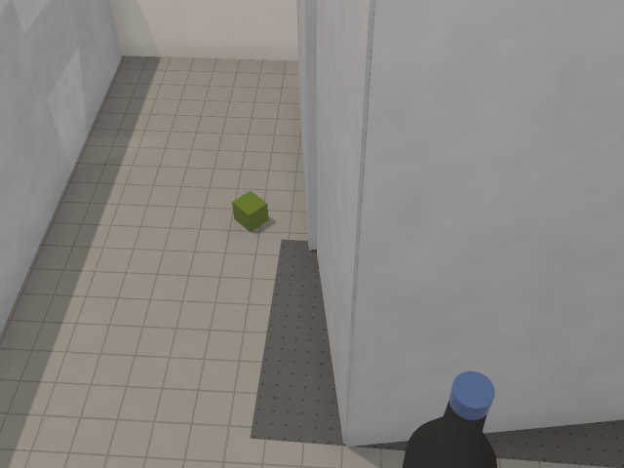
Please report the distance between the lens and the block at [250, 211]. Tell me briefly. Answer: About 98.9 cm.
I'm about to grab the block at [250, 211]. How wide is it? Tell me briefly. Answer: Probably around 4.9 cm.
